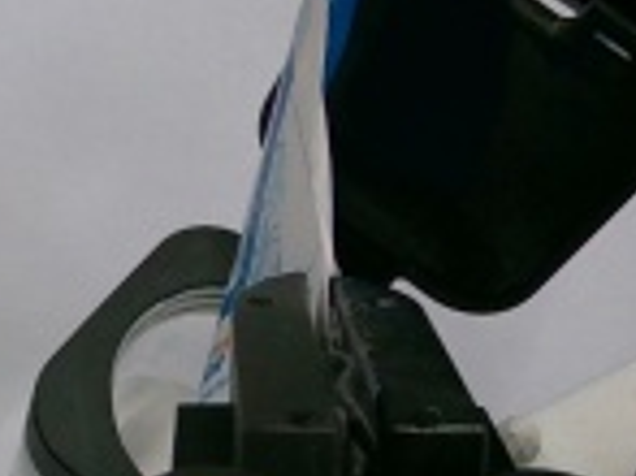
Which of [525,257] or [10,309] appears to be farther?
[10,309]

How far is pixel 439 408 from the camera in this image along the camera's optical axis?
8.3 cm

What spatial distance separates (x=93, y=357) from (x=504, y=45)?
10.4cm

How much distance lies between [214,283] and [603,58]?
0.092 metres

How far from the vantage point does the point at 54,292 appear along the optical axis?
11.36 inches

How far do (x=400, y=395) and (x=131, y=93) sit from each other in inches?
11.01

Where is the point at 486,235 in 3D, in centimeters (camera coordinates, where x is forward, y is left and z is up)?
(20.9, -3.6, 0.0)

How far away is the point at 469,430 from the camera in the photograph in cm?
8.0

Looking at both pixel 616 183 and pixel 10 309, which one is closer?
pixel 616 183

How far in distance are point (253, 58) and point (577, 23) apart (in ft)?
0.679

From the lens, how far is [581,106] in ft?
0.627

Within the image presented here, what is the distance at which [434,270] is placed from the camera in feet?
0.709

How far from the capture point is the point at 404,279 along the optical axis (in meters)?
0.221

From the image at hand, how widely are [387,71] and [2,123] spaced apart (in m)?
0.166

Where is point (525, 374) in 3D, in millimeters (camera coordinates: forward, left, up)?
(339, -73, -49)

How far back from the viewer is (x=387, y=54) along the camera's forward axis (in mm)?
203

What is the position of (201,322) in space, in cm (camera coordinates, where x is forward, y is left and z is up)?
(21.6, 2.7, -2.0)

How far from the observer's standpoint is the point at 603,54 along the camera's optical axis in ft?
0.612

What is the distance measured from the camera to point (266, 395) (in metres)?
0.086

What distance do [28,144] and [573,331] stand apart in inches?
8.21
